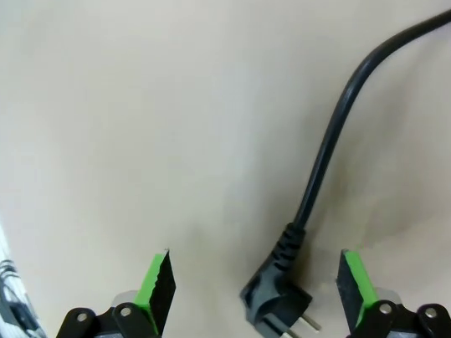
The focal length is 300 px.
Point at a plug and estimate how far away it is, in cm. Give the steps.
Location: (275, 303)
Opposite edges: (240, 296), (298, 287)
Size in pixels = √((298 − 240)² + (296 − 287)²) = 59 px
Real size ≈ 3.3 cm
Distance from the camera = focal length × real size ÷ size in pixels = 300 × 3.3 ÷ 59 = 16.8 cm
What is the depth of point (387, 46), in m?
0.13
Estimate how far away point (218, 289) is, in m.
0.19
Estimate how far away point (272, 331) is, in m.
0.15
